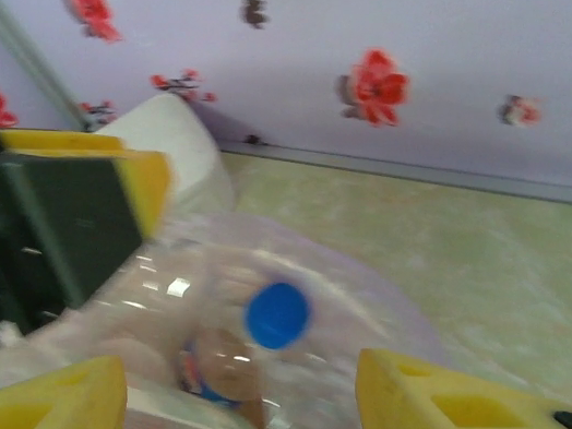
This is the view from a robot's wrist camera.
| the blue cap aperture needed | 32 mm |
